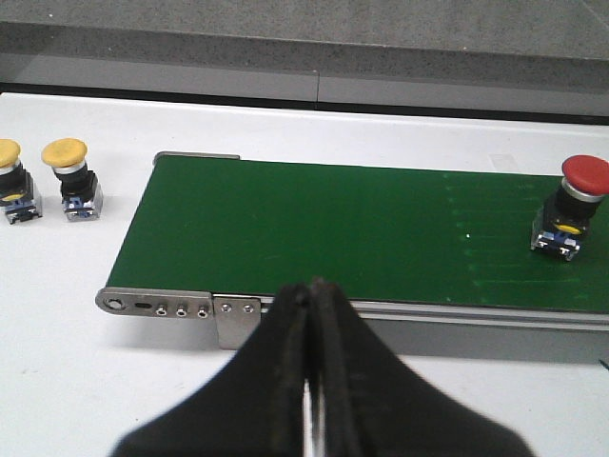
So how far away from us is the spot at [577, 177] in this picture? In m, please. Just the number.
0.336
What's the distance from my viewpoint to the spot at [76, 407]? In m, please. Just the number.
0.333
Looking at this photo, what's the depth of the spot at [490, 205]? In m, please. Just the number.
0.404
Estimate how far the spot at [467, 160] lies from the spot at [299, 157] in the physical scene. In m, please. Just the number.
0.202
